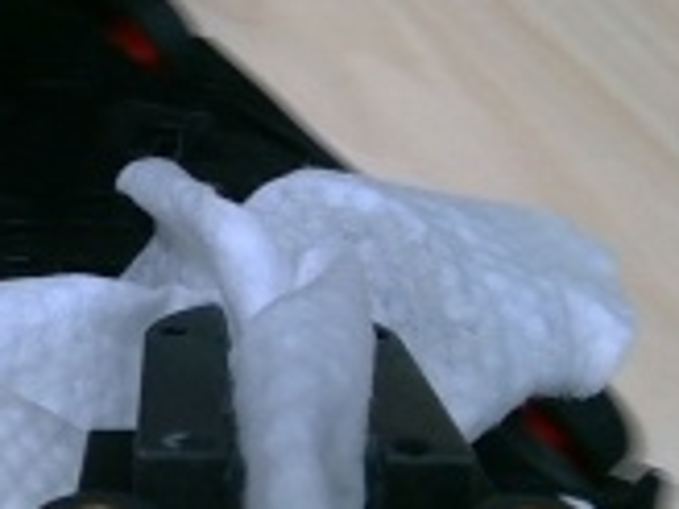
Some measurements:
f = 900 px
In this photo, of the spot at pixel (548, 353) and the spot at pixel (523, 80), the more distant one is the spot at pixel (523, 80).
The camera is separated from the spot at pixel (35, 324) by 93 millimeters.
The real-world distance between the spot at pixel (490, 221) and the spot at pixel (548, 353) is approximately 16 millimeters.
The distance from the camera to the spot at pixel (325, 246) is 101 millimeters.
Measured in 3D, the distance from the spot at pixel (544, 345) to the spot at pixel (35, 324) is 55 millimeters.
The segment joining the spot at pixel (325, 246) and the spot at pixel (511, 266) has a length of 20 millimeters.
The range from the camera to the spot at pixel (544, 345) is 103 millimeters.
